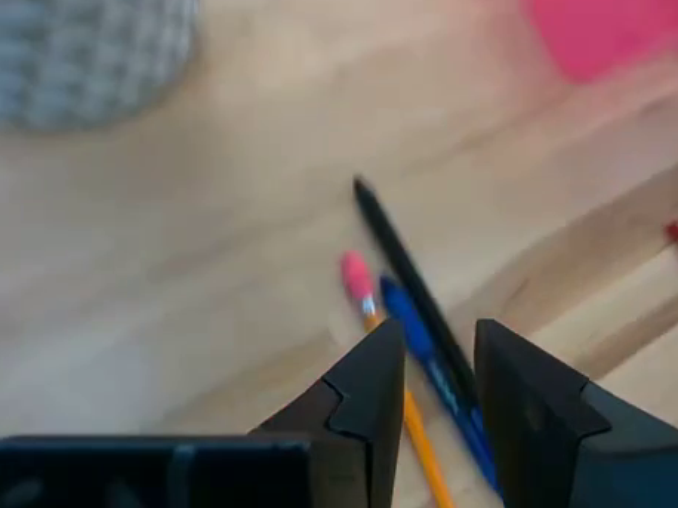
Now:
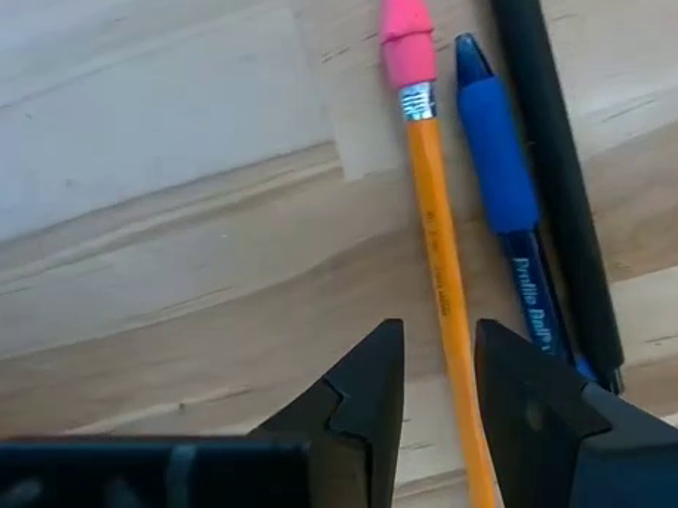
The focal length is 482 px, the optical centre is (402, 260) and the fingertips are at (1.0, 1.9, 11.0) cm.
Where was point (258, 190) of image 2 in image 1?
[291, 362]
